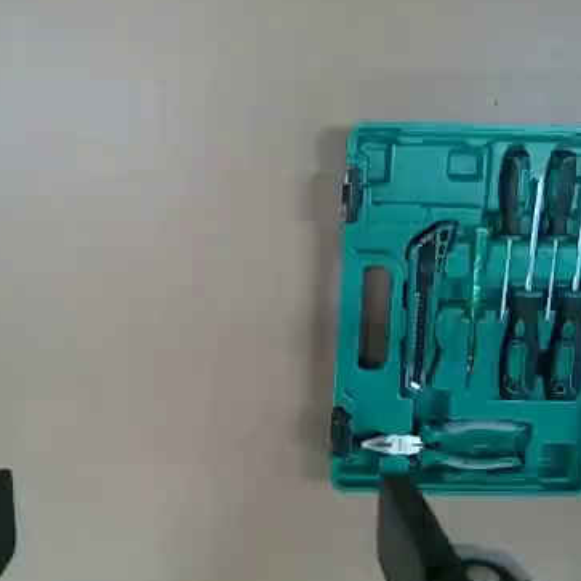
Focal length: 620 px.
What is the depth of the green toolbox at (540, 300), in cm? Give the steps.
True span ≈ 35.1 cm
Edge pixels: (535, 491), (545, 128)
Span in pixels = √((545 - 535)² + (491 - 128)²) = 363 px
Distance = focal length × true span / span in pixels = 620 × 35.1 / 363 = 60.0 cm
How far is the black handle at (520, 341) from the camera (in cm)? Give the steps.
True span ≈ 10.5 cm
Edge pixels: (517, 396), (524, 289)
Span in pixels = √((524 - 517)² + (396 - 289)²) = 107 px
Distance = focal length × true span / span in pixels = 620 × 10.5 / 107 = 60.8 cm
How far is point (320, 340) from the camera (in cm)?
61.3
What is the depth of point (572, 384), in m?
0.591
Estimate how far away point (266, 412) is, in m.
0.628
